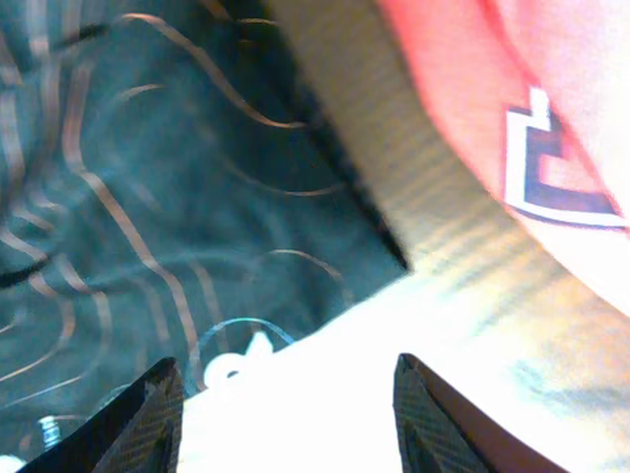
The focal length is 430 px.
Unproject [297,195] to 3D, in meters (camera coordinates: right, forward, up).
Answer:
(-0.006, 0.149, 0.015)

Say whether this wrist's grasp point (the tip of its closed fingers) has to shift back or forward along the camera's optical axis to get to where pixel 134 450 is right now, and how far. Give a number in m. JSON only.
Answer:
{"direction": "back", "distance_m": 0.027}

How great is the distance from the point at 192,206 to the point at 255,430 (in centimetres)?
9.2

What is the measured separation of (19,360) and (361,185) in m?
0.15

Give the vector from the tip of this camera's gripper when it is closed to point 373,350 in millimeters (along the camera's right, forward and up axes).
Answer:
(28, 65, -8)

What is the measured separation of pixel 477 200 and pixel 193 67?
106 mm

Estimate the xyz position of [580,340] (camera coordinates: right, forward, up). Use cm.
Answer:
(9.4, 15.7, -3.7)

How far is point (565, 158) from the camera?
13.5 centimetres

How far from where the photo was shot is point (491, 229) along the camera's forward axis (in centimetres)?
15.0

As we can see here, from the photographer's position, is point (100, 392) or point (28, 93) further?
point (100, 392)

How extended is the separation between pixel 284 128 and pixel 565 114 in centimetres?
8.5

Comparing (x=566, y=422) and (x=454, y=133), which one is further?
(x=566, y=422)

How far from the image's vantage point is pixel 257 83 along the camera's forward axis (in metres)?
0.14

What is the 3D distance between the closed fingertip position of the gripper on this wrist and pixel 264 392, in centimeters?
7.6

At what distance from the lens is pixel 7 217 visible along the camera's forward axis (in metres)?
0.15

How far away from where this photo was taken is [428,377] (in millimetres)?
85

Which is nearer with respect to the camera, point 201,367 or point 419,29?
point 419,29

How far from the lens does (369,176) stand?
14.7cm

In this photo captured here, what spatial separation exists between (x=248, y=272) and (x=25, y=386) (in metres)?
0.11

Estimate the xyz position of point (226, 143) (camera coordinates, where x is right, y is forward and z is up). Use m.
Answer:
(-0.031, 0.146, 0.032)

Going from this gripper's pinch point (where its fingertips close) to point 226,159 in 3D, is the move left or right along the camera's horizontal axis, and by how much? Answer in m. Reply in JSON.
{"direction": "left", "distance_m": 0.024}

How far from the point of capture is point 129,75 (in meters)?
0.14

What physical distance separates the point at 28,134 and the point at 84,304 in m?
0.07

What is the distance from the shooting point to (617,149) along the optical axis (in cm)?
13.1

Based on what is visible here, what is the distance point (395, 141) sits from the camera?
14.5cm
